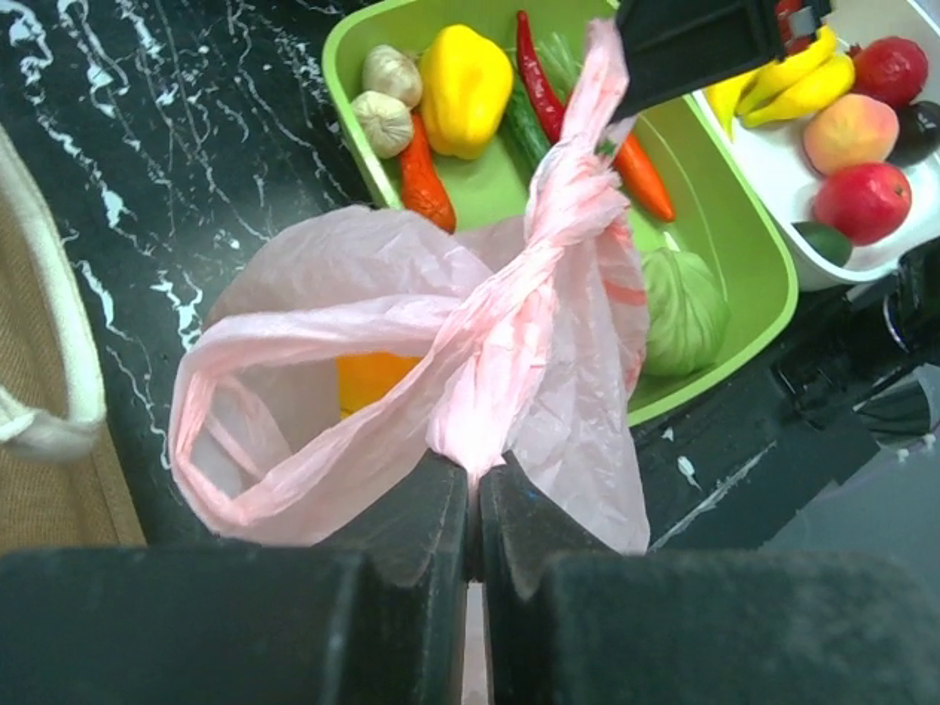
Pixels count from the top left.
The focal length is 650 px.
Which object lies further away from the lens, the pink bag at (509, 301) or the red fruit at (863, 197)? I think the red fruit.
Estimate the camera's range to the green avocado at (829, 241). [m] Roughly 0.554 metres from the viewpoint.
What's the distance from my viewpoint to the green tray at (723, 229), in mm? It's 537 millimetres away.
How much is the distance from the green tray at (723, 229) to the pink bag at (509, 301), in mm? Somewhere around 442 millimetres.
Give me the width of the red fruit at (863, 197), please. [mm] roughly 75 millimetres
